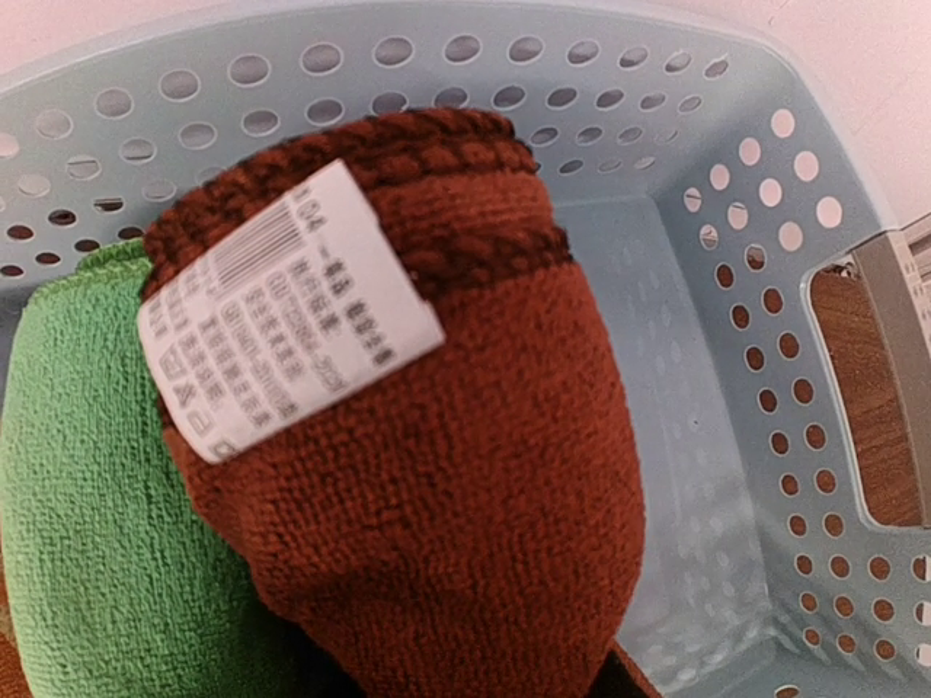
Which of the two, the pale blue basket at x=671, y=124 or the green towel at x=134, y=604, is closer to the gripper's fingertips right now? Answer: The green towel.
Someone wants to drag the white tag to the pale blue basket at x=671, y=124. Do they drag it right or left in the picture? Answer: Right.
hey, quick one: if someone slid the pale blue basket at x=671, y=124 over to the white tag, would it be getting closer to the camera or farther from it? Answer: Closer.
To place the white tag at the pale blue basket at x=671, y=124, would a person move it down or up in the picture? Answer: Up.
